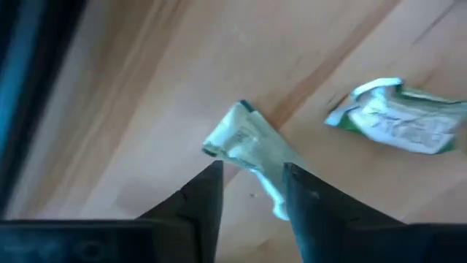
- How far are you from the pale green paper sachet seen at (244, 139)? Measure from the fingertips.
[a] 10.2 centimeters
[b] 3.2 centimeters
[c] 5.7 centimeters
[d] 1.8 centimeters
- [d] 1.8 centimeters
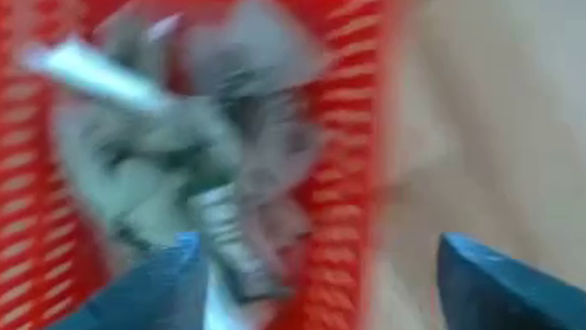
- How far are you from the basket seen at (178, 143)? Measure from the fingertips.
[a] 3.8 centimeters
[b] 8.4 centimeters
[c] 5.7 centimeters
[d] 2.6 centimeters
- [b] 8.4 centimeters
